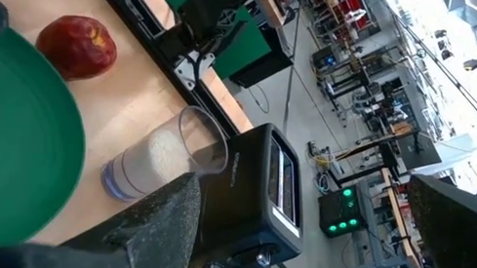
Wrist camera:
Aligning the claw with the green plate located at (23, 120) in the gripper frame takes 27.0 cm to the left and 3.9 cm down.
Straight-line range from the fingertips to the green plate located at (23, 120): 34.7 cm.
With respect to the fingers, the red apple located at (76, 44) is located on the left.
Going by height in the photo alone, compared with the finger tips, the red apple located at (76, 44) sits higher.
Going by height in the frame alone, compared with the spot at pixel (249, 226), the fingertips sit higher.
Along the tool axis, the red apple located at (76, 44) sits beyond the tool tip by 27.2 cm.
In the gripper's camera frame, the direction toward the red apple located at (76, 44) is up.
